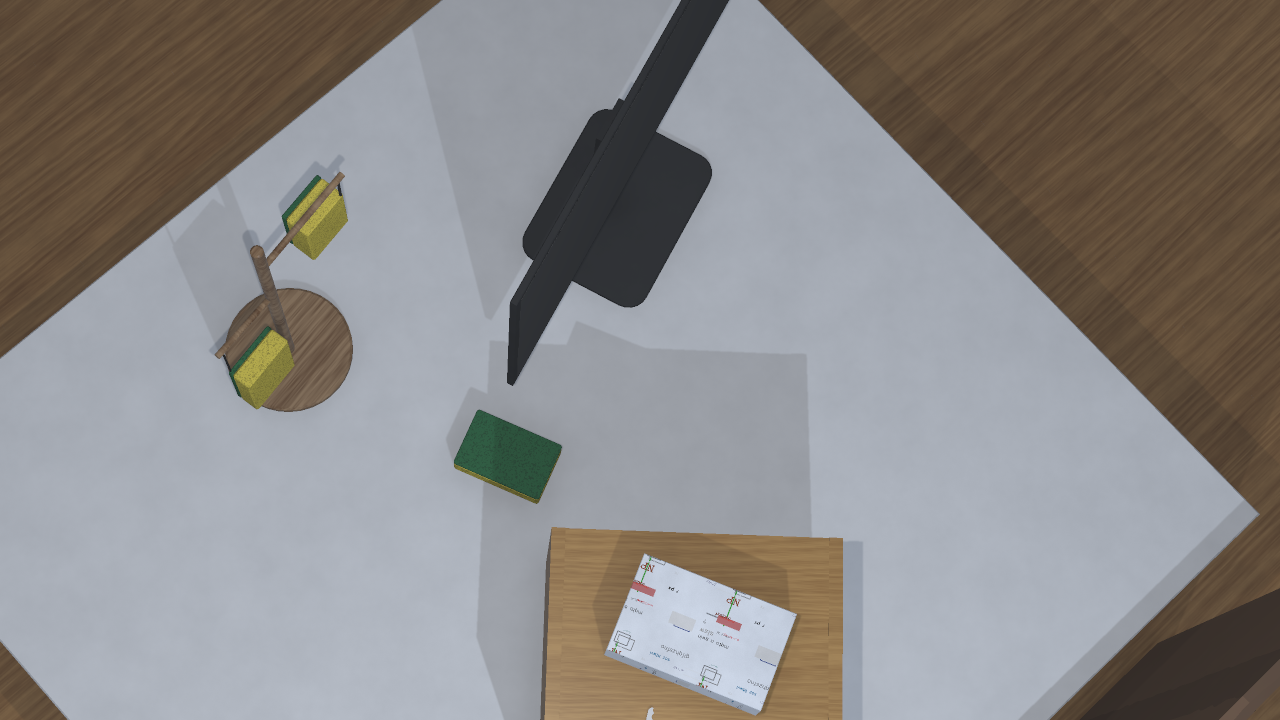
**Question:** How far apart, point to point, are the monitor at (x=616, y=194) and the sponge at (x=262, y=367)?
**Answer:** ~0.46 m

**Question:** What's the depth of the monitor at (x=616, y=194) in this frame?
**Answer:** ~2.68 m

**Question:** How distant is pixel (x=686, y=76) from pixel (x=61, y=128)?
**Answer:** ~1.23 m

**Question:** Find the distance between the sponge at (x=262, y=367) and the camera.
**Answer:** ~2.57 m

